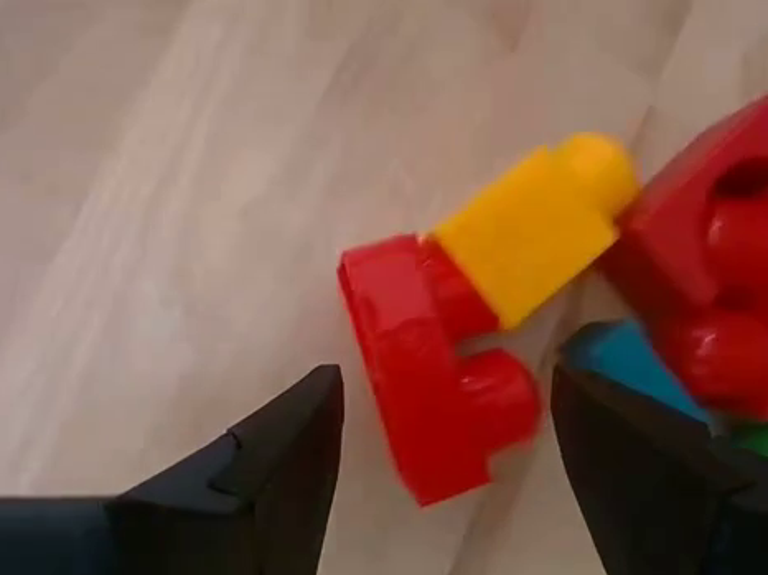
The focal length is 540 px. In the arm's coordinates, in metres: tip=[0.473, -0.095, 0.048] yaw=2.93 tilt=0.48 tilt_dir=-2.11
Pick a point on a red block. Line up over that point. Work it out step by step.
Red block: pixel (430, 388)
Where the gripper would land: (422, 389)
Error right in the image ≈ 0.002 m
Error up in the image ≈ -0.001 m
Image right, in the arm's axes = (cos(yaw), sin(yaw)) = (cos(2.93), sin(2.93)) = (-0.978, 0.210)
Image up, in the arm's axes = (-sin(yaw), cos(yaw)) = (-0.210, -0.978)
Move = error right * image right + error up * image up = 0.002 * (-0.978, 0.210) + (-0.001) * (-0.210, -0.978) = (-0.002, 0.001) m
Target = tip + move = (0.473, -0.095) + (-0.002, 0.001) = (0.471, -0.094) m
Length of the move = sqrt((-0.002)^2 + 0.001^2) = 0.002 m
Already lined up (within 0.02 m)? 0.002 < 0.02, so yes
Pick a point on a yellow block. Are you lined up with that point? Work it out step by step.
Yellow block: pixel (529, 223)
Where the gripper would land: (422, 389)
Error right in the image ≈ 0.027 m
Error up in the image ≈ 0.041 m
Image right, in the arm's axes = (cos(yaw), sin(yaw)) = (cos(2.93), sin(2.93)) = (-0.978, 0.210)
Image up, in the arm's axes = (-sin(yaw), cos(yaw)) = (-0.210, -0.978)
Move = error right * image right + error up * image up = 0.027 * (-0.978, 0.210) + 0.041 * (-0.210, -0.978) = (-0.035, -0.034) m
Target = tip + move = (0.473, -0.095) + (-0.035, -0.034) = (0.438, -0.129) m
Length of the move = sqrt((-0.035)^2 + (-0.034)^2) = 0.049 m
Lined up (within 0.02 m)? 0.049 >= 0.02, so no
